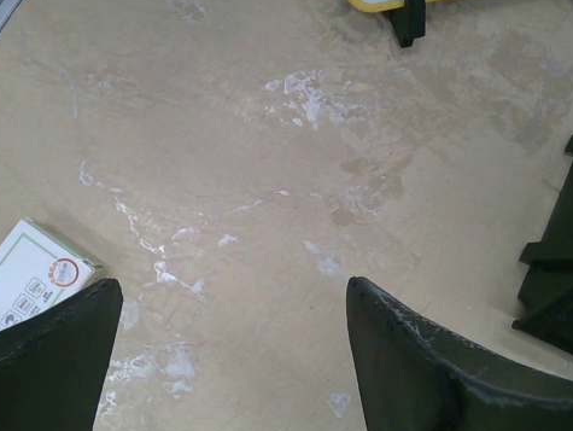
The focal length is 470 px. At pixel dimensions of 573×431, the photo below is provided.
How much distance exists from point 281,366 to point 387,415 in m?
0.221

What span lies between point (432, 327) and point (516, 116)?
0.309 m

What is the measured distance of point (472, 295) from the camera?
0.339 m

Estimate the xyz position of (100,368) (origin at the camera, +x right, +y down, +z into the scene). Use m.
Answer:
(-0.051, 0.042, 0.125)

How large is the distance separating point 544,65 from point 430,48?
0.090 metres

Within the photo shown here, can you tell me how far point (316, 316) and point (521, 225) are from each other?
164 millimetres

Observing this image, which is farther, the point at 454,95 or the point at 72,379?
the point at 454,95

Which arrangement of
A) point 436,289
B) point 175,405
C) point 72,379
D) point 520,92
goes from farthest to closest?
point 520,92, point 436,289, point 175,405, point 72,379

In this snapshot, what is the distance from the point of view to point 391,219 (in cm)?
33.9

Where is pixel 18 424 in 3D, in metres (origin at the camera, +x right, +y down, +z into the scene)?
(-0.047, 0.037, 0.080)

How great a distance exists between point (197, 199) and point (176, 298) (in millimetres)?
69

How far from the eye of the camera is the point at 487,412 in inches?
2.47

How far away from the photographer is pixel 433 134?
0.350 meters

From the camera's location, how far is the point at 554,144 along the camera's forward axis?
0.360 meters

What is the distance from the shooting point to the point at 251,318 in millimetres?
320

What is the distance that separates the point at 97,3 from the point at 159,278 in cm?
20.6

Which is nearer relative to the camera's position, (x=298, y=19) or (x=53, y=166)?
(x=53, y=166)

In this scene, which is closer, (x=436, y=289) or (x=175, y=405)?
(x=175, y=405)

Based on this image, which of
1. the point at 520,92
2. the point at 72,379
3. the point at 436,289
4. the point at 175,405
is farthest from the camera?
the point at 520,92

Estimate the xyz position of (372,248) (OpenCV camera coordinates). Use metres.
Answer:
(0.060, 0.023, 0.335)

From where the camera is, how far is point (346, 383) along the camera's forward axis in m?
0.322

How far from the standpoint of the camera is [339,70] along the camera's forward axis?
34.7cm

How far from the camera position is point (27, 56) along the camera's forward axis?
1.058ft
